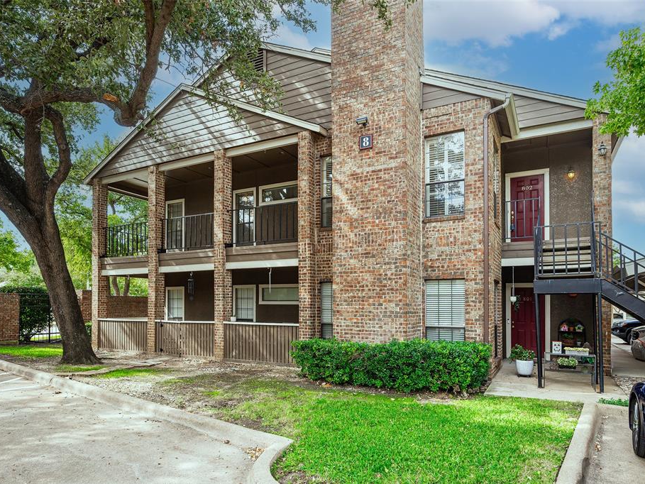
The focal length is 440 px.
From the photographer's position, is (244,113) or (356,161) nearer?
(356,161)

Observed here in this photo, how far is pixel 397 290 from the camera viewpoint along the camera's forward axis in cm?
913

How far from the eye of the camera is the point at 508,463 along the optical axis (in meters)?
4.60

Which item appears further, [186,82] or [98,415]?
[186,82]

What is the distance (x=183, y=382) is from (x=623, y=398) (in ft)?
27.6

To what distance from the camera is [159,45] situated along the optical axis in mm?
8849

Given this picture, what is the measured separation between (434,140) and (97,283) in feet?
38.7

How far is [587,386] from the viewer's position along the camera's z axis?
9.13m

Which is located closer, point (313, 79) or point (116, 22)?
point (116, 22)

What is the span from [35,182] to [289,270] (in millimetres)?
7241

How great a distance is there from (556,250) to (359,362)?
5.82 metres

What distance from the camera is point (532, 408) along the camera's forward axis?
697 cm

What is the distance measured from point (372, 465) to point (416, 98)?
8.06 metres

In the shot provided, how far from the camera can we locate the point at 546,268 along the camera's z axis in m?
10.3

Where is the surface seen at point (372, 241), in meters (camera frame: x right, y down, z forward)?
(1.09, -0.01, 9.59)

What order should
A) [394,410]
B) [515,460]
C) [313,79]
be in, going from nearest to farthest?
[515,460] → [394,410] → [313,79]

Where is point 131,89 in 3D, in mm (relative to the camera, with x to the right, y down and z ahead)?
(-4882, -3912, 11223)

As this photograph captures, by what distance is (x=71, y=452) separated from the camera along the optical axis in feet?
17.2

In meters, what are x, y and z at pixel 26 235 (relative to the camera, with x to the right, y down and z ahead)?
(-7.50, -0.15, 11.12)

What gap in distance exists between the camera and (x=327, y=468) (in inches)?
175

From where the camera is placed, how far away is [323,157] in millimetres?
11117

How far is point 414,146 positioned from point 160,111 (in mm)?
8262

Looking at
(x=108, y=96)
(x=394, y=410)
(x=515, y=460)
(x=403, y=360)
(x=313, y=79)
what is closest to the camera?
(x=515, y=460)
